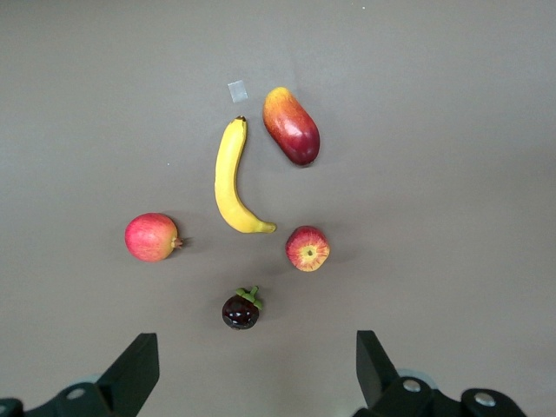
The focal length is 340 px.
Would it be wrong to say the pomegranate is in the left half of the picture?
No.
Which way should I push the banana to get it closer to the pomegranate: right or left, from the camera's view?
Left.
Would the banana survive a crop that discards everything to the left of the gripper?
No.
